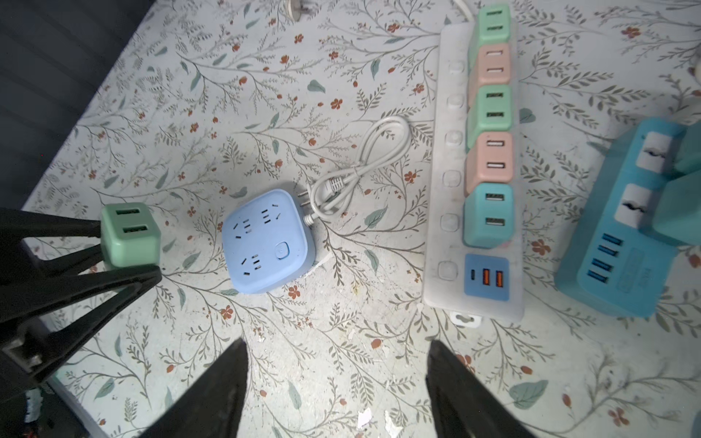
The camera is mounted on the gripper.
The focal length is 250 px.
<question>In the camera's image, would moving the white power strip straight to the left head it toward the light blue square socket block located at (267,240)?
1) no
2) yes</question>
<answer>2)</answer>
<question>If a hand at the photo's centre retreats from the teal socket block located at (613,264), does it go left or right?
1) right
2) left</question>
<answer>2)</answer>
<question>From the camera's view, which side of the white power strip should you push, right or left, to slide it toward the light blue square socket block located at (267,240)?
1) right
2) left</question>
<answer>1)</answer>
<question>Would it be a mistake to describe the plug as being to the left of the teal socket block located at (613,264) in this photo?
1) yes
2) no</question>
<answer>2)</answer>
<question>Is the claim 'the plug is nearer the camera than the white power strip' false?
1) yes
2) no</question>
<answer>2)</answer>
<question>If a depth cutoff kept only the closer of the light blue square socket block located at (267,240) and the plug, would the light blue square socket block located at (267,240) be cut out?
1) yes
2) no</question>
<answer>1)</answer>
